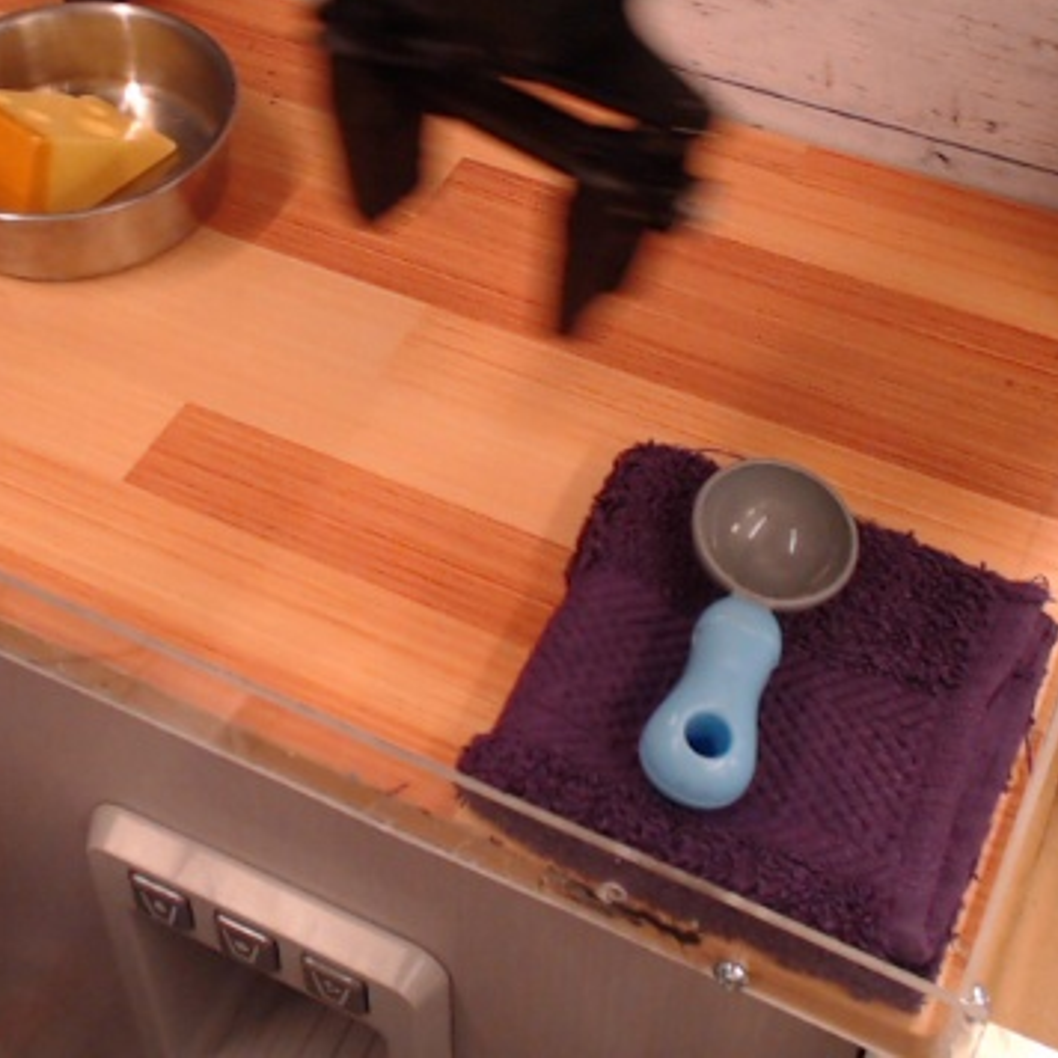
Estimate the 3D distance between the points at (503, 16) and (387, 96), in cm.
5.2
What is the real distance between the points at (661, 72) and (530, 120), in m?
0.032
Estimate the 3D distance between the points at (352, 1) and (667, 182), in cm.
8.5
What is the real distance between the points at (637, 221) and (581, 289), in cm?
2.2
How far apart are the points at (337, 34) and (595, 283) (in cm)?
8.0
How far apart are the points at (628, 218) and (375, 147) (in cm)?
7.2
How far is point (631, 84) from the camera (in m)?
0.368
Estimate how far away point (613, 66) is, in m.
0.372
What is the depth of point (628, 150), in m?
0.374
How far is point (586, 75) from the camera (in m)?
0.370
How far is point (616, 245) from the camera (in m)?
0.380
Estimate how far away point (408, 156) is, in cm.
43.3
